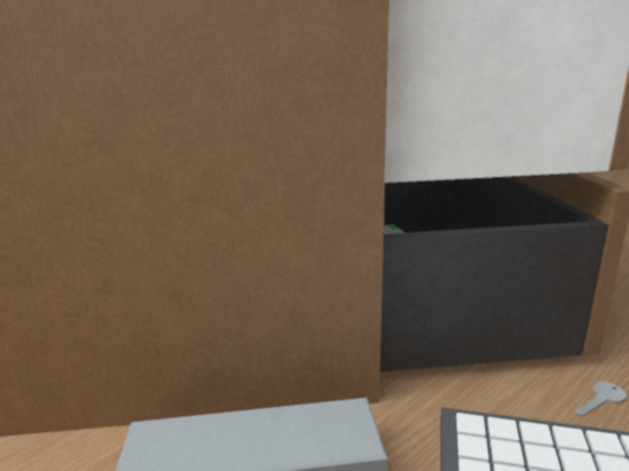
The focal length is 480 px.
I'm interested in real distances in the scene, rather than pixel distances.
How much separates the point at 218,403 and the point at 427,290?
0.165 m

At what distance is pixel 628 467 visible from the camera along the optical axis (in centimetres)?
26.9

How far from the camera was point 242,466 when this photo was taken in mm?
256

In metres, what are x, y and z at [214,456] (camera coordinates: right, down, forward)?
(-0.054, 0.120, 0.263)

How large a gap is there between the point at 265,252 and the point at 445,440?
0.158 meters

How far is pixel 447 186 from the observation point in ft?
1.895

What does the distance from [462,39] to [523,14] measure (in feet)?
0.123

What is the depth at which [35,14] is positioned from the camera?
241 mm

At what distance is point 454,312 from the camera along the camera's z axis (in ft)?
1.147

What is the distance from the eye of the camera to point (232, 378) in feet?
1.076

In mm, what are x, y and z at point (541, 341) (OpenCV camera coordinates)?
(171, 81, 366)

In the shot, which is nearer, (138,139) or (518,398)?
(138,139)

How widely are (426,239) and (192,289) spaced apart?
15.7 cm

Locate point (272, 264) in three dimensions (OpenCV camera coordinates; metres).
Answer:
(-0.026, 0.018, 0.301)

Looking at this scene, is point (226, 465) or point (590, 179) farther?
point (590, 179)

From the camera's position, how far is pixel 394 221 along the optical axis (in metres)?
0.587

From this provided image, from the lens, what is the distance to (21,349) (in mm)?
305

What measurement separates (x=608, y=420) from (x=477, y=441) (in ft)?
0.351

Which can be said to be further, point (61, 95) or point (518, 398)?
point (518, 398)

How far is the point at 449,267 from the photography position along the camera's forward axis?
336 millimetres

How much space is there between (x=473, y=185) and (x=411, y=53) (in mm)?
289
